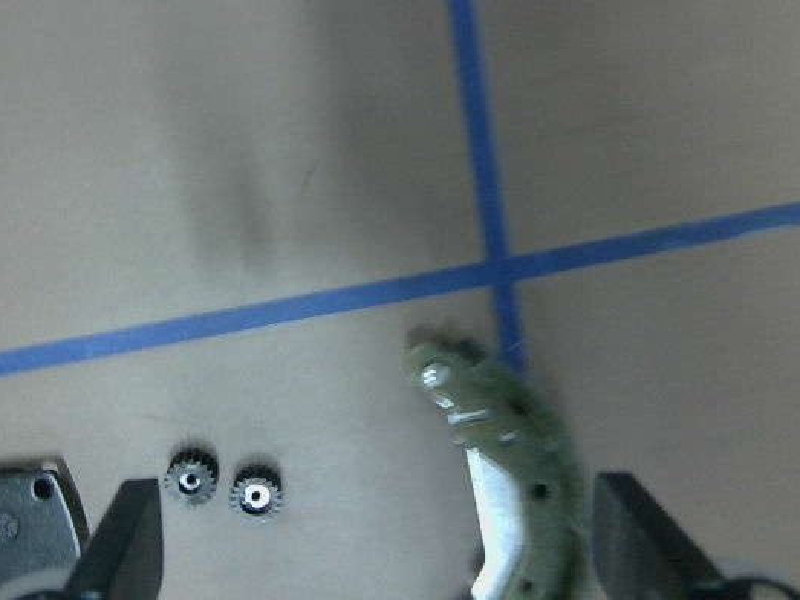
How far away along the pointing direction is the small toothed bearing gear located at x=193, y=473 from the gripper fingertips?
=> Along the gripper's pointing direction, the small toothed bearing gear located at x=193, y=473 lies ahead of the fingertips by 4.7 inches.
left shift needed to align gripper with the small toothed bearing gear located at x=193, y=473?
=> Yes
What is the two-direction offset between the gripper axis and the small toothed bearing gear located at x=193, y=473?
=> To line the gripper up with the small toothed bearing gear located at x=193, y=473 in its own frame, it should move 2.5 inches left and 2.0 inches down.
